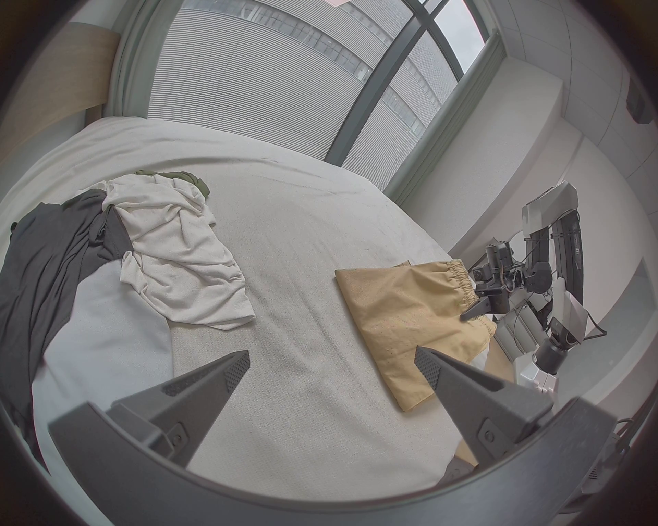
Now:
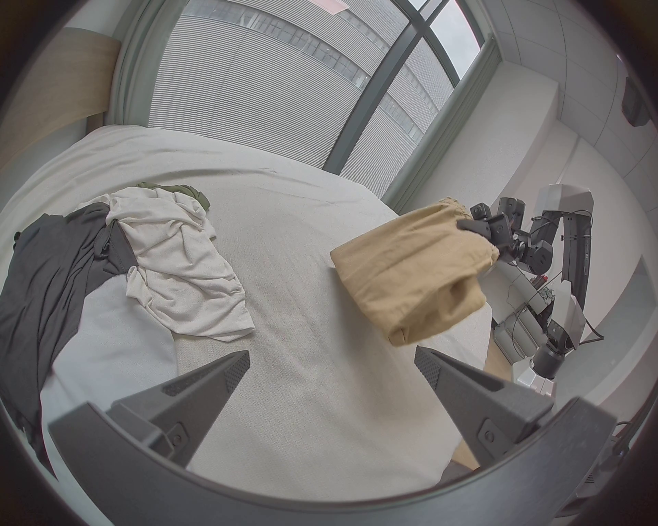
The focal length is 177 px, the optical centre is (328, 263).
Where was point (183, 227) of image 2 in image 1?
[181, 212]
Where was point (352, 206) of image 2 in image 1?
[354, 197]
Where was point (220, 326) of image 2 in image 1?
[218, 314]
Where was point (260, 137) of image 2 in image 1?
[261, 128]
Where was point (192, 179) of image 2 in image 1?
[192, 167]
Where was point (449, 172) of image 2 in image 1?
[452, 166]
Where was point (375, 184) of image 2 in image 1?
[376, 176]
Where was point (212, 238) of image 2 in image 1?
[211, 225]
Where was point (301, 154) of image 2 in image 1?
[302, 146]
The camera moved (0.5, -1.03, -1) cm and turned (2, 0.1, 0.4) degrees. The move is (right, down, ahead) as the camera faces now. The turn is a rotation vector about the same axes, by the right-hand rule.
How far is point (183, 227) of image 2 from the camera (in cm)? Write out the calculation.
Same point in image 1: (181, 212)
Lens distortion: too large to triangulate
Depth ≈ 20.6 cm
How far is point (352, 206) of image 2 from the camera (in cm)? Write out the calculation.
Same point in image 1: (354, 197)
Lens distortion: small
Corrected for the turn = (354, 197) rotated by (-2, -0.1, -0.4) degrees = (353, 204)
Disparity in y = 204 − 206 = -2 px, too small to triangulate
Depth ≈ 79.6 cm
